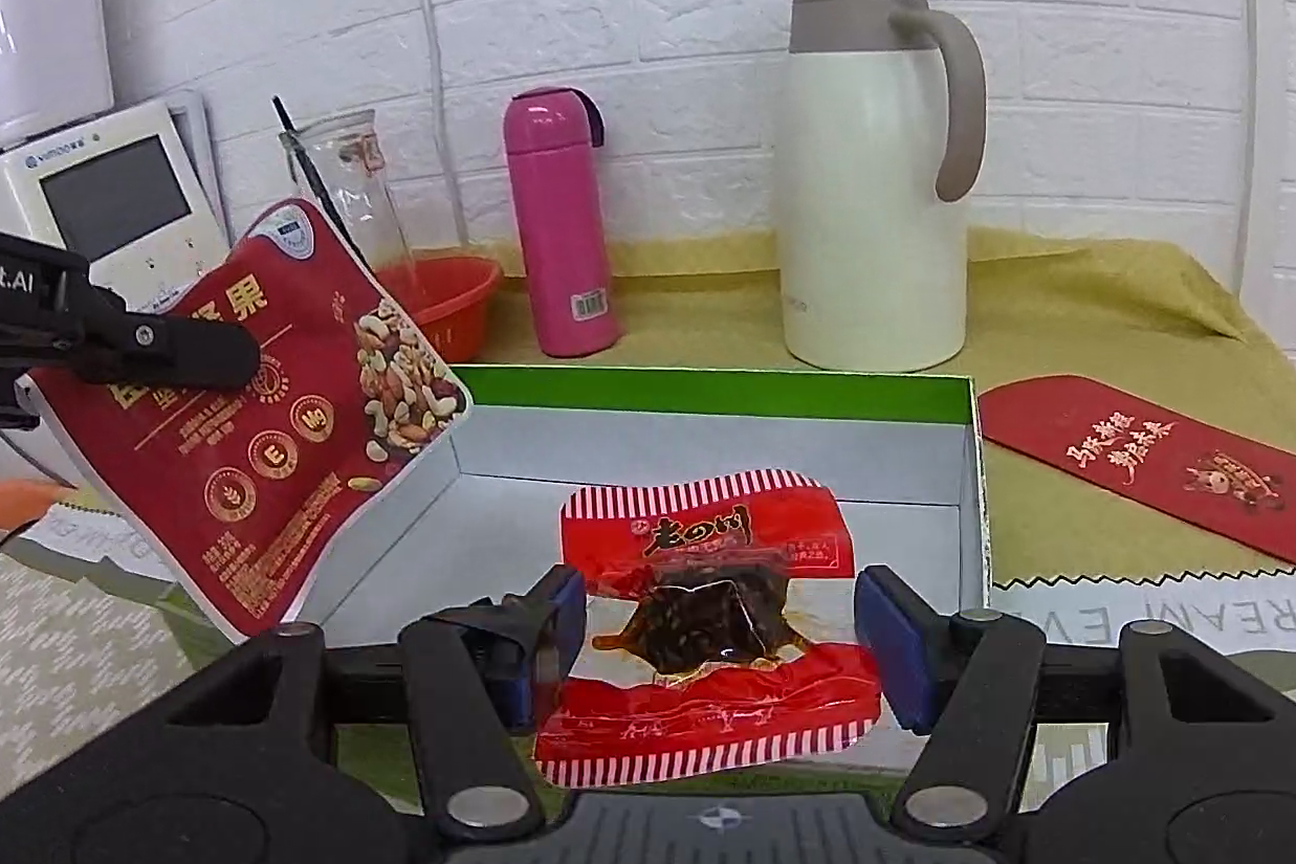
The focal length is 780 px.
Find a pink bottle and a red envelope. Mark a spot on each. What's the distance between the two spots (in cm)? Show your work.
Pink bottle: pixel (553, 130), depth ≈ 52.2 cm
Red envelope: pixel (1270, 500), depth ≈ 32.0 cm
Offset in the image plane ≈ 46.0 cm
Depth offset = 52.2 - 32.0 = 20.2 cm
Distance = √(offset in the image plane² + depth offset²) = √(46.0² + 20.2²) = 50.2 cm
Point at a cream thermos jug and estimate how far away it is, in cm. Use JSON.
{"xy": [885, 92], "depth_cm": 44.3}
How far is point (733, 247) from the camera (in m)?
0.616
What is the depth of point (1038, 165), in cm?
54.9
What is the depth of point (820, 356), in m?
0.529
